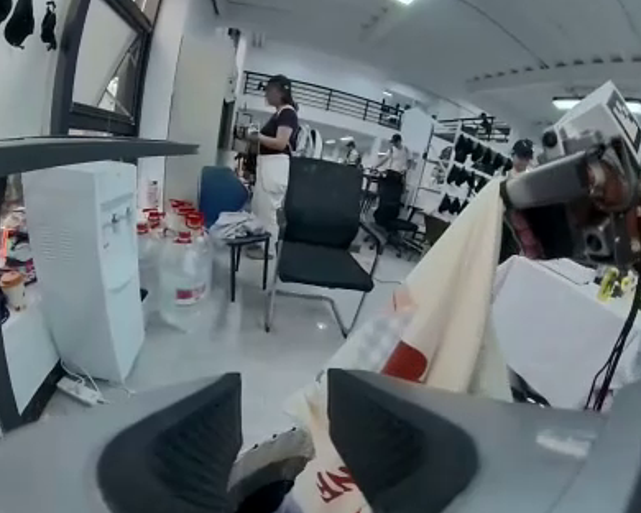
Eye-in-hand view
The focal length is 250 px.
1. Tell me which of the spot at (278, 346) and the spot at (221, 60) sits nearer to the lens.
spot at (278, 346)
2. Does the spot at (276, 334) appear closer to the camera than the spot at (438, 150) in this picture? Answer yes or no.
yes
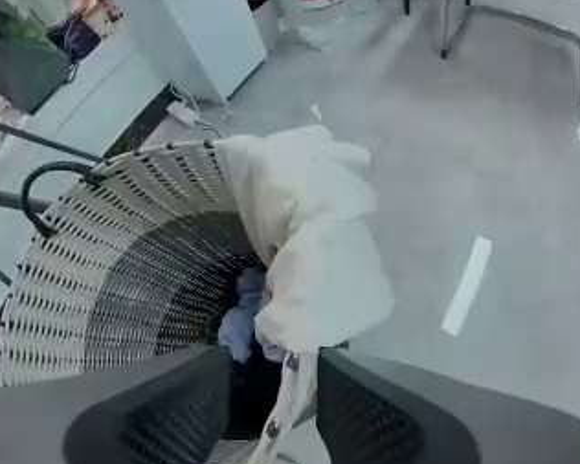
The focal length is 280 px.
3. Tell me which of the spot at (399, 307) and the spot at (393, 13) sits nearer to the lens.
spot at (399, 307)
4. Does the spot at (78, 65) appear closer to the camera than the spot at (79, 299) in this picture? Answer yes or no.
no
